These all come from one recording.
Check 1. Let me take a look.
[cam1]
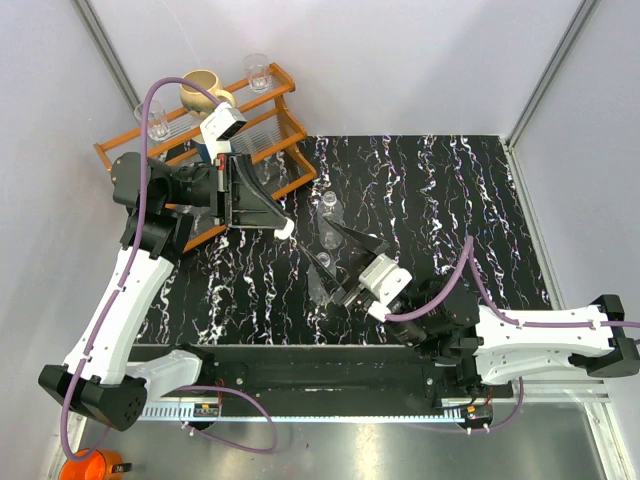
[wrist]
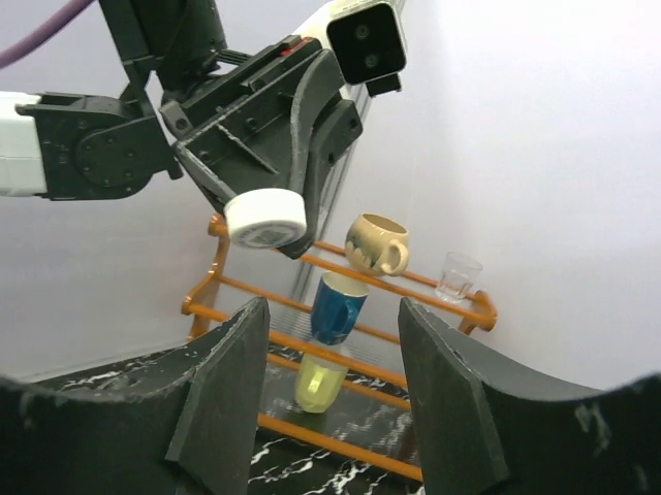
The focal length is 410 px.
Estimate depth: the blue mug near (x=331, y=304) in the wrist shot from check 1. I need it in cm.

64.8 centimetres.

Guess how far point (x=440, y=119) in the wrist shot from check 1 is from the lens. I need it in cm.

80.6 centimetres.

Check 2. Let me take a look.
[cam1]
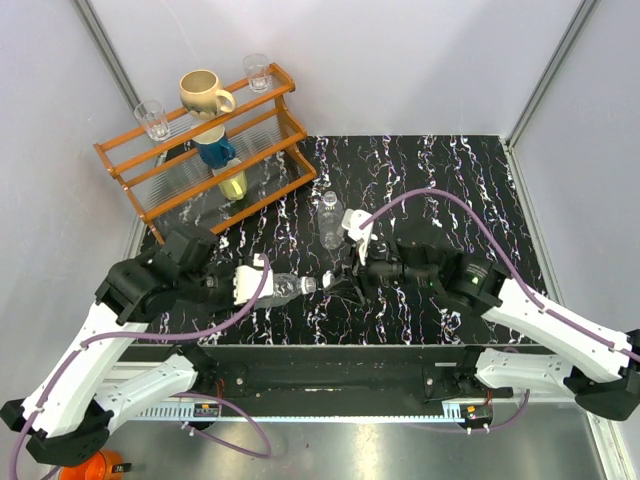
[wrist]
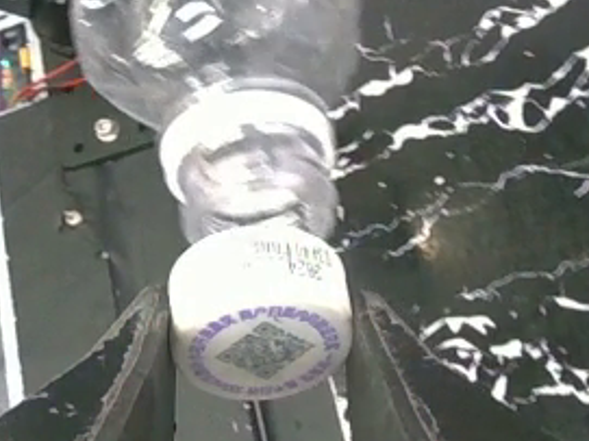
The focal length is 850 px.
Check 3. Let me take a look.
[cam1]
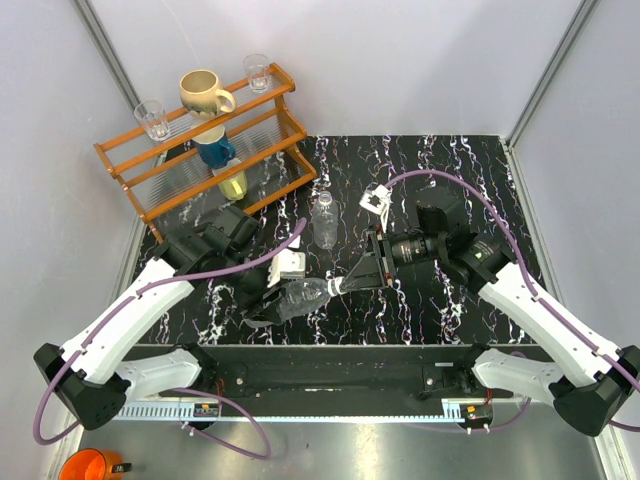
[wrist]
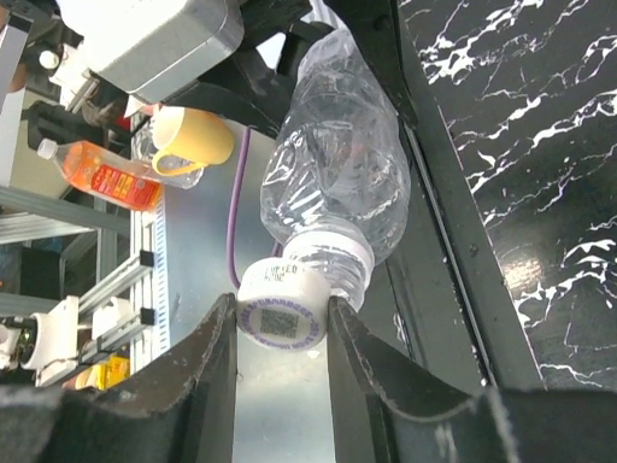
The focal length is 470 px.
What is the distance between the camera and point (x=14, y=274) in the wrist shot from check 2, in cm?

47.9 centimetres.

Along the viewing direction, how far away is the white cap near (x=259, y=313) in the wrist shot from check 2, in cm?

12.5 centimetres.

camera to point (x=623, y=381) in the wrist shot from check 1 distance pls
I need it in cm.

64.1 centimetres.

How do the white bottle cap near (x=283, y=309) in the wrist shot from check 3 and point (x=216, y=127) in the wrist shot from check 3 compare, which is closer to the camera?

The white bottle cap near (x=283, y=309) in the wrist shot from check 3.

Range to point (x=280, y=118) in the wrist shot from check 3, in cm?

24.6 centimetres.

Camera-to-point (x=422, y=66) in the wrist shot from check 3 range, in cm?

52.3 centimetres.

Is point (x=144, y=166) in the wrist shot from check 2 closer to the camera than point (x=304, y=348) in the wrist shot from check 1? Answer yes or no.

Yes.

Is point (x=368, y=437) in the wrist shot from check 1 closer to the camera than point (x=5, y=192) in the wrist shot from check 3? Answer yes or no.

Yes.

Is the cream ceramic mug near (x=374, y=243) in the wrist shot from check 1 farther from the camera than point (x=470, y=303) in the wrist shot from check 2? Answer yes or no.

Yes.

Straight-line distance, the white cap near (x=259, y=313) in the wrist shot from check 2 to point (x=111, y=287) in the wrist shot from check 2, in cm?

35.4 centimetres.

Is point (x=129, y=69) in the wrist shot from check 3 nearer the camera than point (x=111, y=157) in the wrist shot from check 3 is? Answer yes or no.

Yes.

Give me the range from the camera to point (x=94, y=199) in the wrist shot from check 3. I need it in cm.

259.6 centimetres.

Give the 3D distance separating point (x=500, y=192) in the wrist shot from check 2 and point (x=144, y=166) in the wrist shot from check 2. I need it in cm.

19.7 centimetres.

